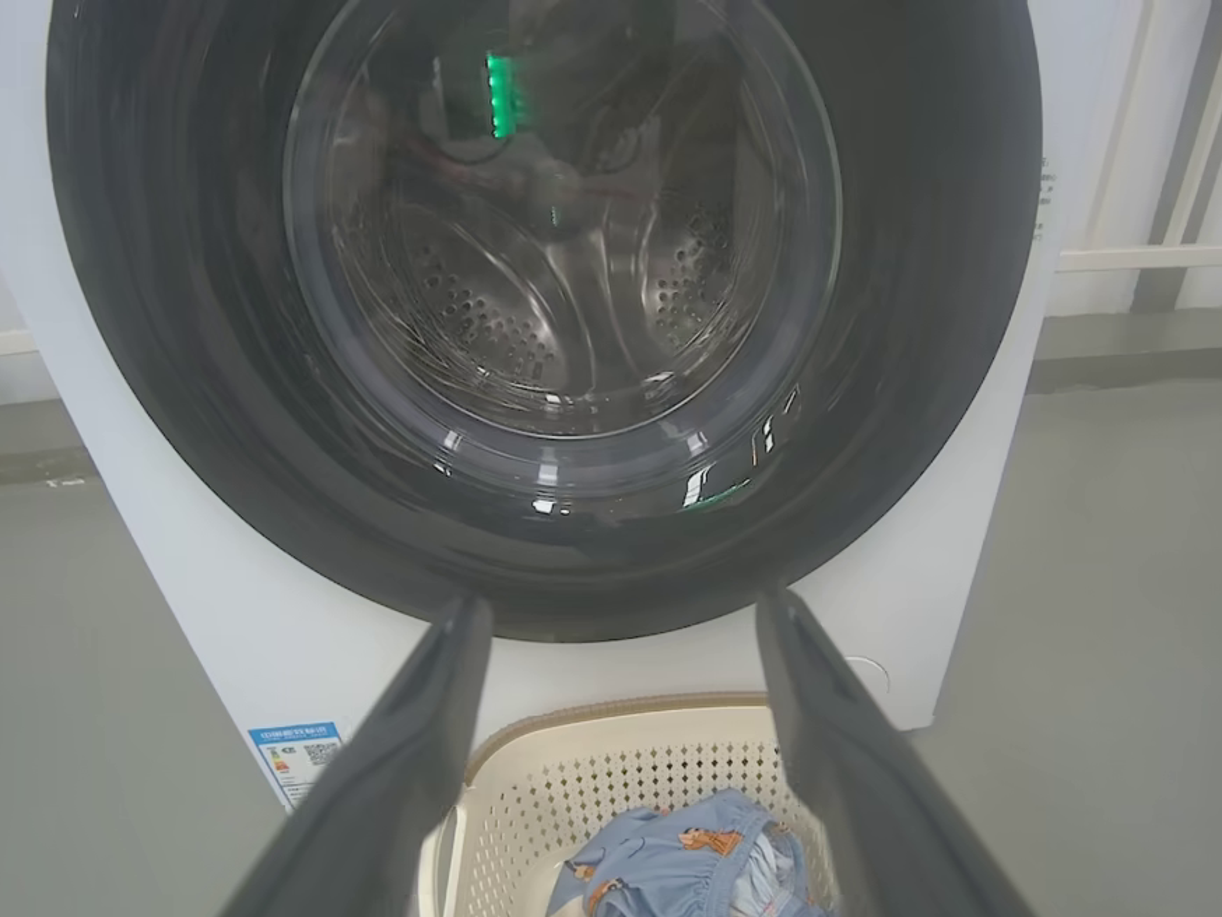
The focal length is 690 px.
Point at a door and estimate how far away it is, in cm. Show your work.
Position in the image: (168, 348)
Endpoints: (95, 321), (1005, 321)
Apparent span = 1005 - 95 = 910 px
Real span ~ 46.4 cm
Depth = focal length * real span / apparent span = 690 * 46.4 / 910 = 35.2 cm
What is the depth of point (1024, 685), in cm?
66.7
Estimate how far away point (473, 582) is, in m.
0.426
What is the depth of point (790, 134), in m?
0.360
